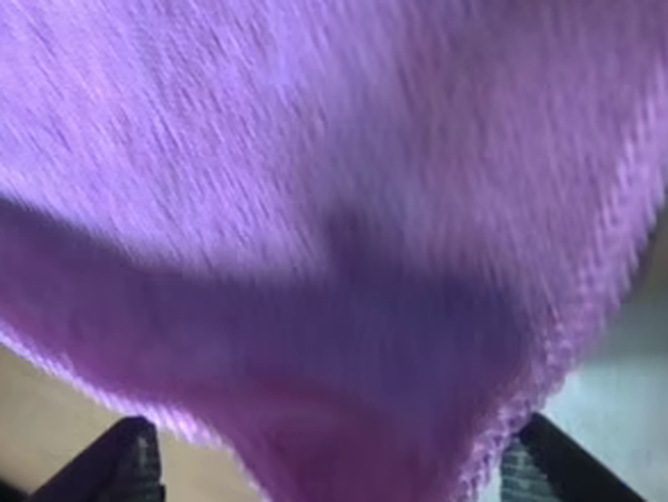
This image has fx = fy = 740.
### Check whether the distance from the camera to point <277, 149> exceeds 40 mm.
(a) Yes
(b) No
a

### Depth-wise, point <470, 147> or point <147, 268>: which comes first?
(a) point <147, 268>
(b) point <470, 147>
b

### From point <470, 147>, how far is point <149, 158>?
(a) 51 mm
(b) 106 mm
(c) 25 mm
a

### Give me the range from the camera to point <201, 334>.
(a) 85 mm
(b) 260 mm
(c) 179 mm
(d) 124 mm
d

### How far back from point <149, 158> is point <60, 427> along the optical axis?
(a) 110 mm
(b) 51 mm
a

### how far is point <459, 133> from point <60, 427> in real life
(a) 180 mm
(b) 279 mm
a

